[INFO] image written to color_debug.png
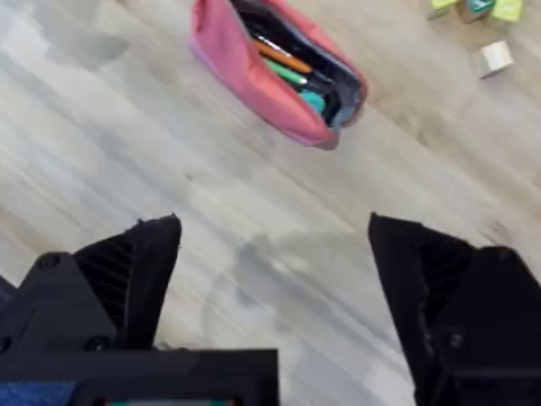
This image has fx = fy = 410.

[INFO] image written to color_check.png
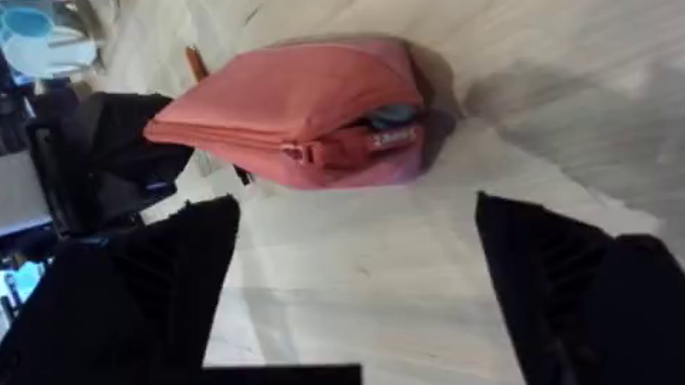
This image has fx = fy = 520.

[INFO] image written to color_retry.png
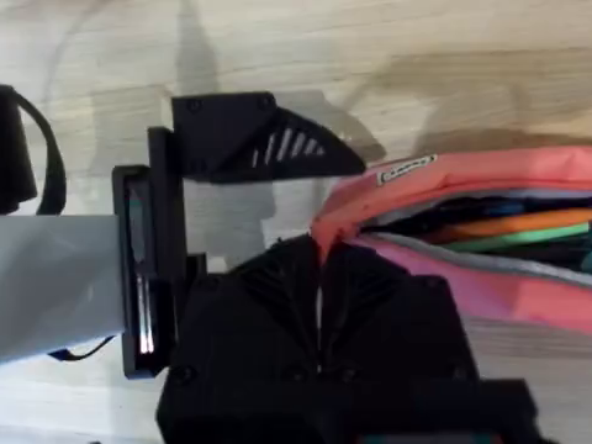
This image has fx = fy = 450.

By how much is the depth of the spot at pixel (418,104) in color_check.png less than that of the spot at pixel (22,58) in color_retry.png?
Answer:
11.7 cm
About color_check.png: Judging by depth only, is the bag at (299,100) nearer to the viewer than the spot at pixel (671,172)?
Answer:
No
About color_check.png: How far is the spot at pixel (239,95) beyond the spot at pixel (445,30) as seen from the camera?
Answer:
3.8 cm
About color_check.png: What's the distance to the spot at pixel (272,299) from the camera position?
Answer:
56.1 cm
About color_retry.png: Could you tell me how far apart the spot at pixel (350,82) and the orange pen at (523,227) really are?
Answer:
14.5 cm
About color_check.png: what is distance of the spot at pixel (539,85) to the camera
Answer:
22.2 cm
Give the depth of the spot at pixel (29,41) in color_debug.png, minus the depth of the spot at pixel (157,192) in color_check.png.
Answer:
12.0 cm
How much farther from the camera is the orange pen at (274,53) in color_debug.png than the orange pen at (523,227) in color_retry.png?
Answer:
22.5 cm
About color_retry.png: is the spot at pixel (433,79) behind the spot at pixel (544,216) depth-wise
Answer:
Yes
